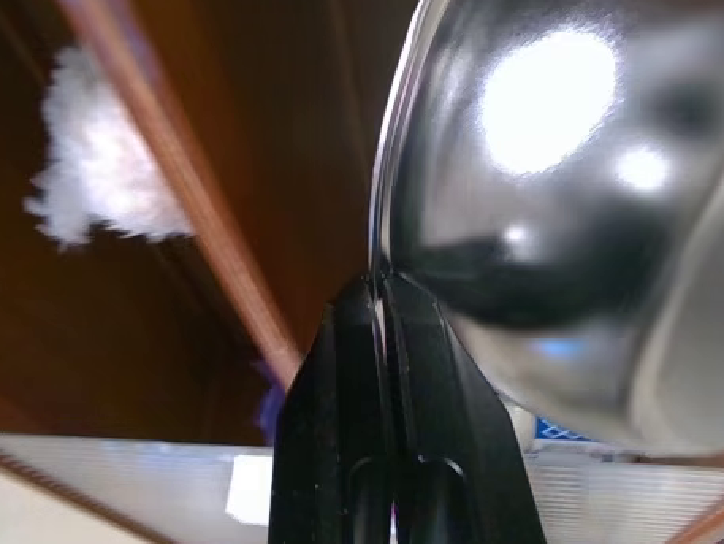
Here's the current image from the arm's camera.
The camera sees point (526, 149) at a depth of eleven centimetres.
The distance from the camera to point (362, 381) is eight centimetres.
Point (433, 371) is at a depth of eight centimetres.
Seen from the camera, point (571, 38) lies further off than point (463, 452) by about three centimetres.
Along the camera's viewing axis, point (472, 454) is seven centimetres out.
